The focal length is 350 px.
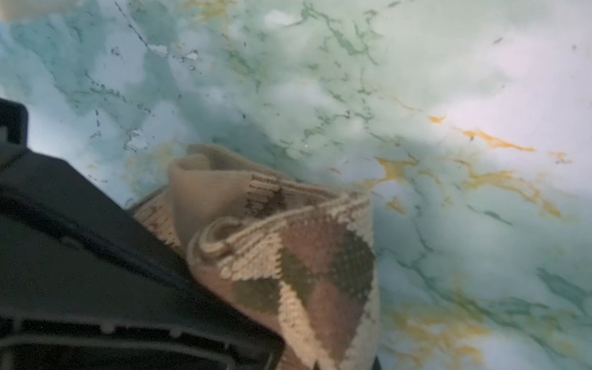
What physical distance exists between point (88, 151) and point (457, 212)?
0.515 ft

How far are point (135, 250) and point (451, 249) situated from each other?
86 millimetres

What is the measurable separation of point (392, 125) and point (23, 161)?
0.097 metres

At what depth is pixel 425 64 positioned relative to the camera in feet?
0.328

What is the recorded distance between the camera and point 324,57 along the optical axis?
0.115 m

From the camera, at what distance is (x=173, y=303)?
92 millimetres

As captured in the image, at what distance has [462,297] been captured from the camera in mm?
99

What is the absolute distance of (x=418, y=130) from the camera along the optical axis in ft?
0.334

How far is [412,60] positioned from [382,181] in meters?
0.036

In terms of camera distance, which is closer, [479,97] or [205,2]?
[479,97]

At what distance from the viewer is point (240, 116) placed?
0.131 meters

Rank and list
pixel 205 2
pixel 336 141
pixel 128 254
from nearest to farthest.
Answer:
pixel 128 254
pixel 336 141
pixel 205 2

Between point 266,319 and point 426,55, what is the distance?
8.4 cm

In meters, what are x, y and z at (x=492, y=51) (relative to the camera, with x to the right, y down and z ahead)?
(0.055, -0.035, 0.092)

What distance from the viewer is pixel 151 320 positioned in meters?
0.085

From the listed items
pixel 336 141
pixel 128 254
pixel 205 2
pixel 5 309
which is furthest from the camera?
pixel 205 2

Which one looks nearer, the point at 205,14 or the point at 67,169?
the point at 67,169

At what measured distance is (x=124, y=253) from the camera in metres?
0.091

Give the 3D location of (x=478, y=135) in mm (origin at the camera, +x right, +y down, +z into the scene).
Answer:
(52, -13, 94)

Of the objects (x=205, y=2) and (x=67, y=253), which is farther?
(x=205, y=2)

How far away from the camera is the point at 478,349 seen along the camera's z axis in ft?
0.319

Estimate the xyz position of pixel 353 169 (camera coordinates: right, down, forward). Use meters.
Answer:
(0.019, -0.005, 0.112)
